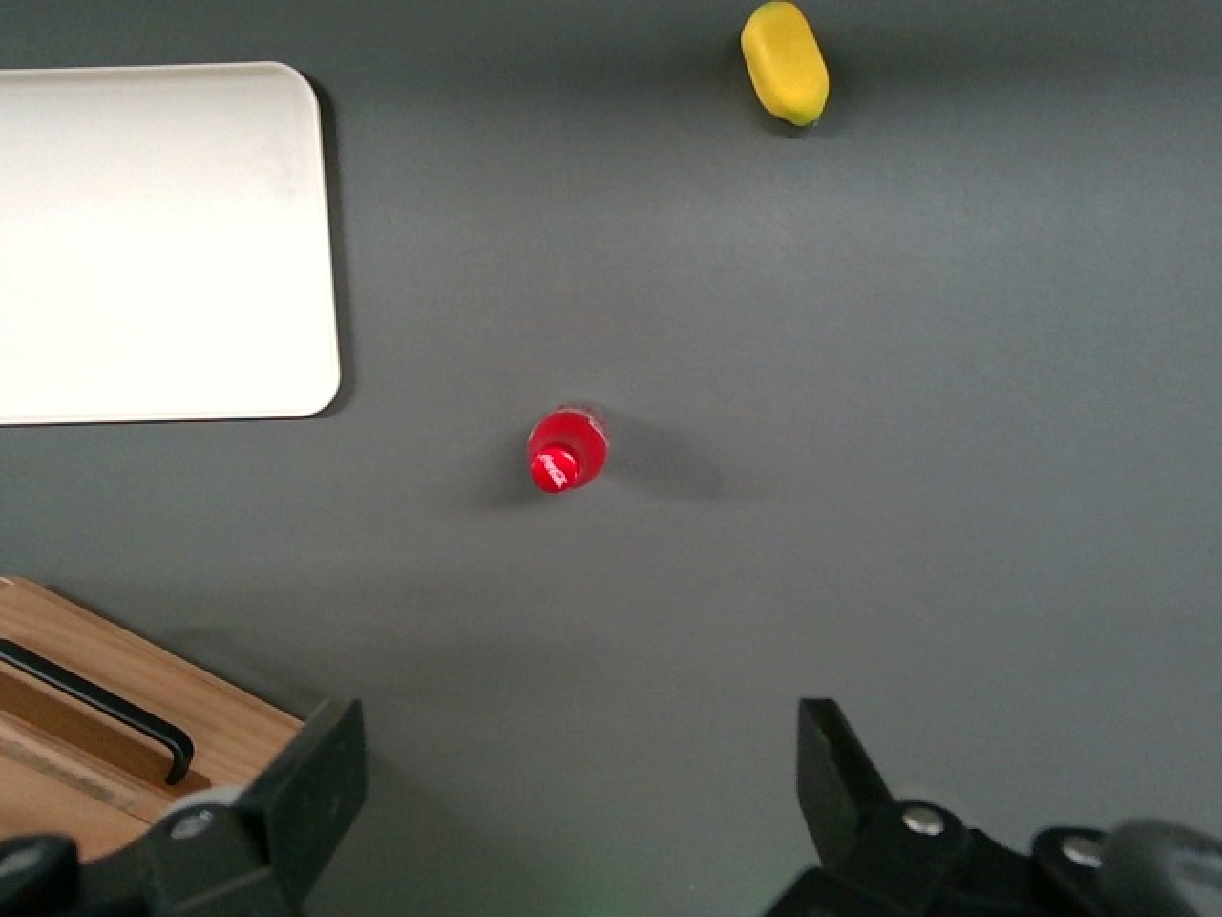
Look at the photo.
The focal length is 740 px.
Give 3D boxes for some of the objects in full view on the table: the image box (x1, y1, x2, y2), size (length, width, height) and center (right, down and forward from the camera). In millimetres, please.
- red bottle: [527, 405, 609, 493]; [46, 43, 176]; [-25, -15, 511] mm

